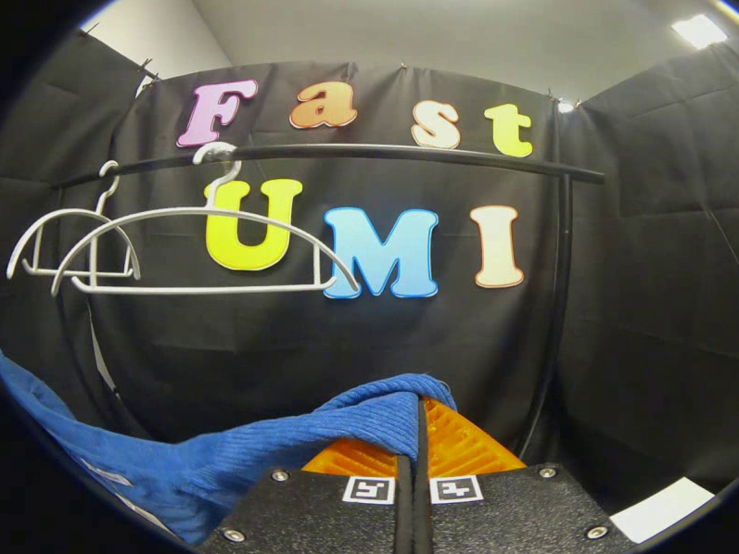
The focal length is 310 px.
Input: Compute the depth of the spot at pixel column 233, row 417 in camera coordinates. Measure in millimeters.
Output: About 777 millimeters.
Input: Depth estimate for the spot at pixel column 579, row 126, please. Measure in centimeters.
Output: About 78.7 centimeters.
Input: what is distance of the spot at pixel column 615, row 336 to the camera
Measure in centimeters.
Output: About 60.6 centimeters.
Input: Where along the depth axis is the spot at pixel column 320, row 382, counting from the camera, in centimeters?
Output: About 82.8 centimeters.
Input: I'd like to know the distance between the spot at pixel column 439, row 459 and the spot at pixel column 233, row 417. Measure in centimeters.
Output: About 94.2 centimeters.
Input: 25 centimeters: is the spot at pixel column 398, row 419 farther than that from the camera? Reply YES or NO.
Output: NO.
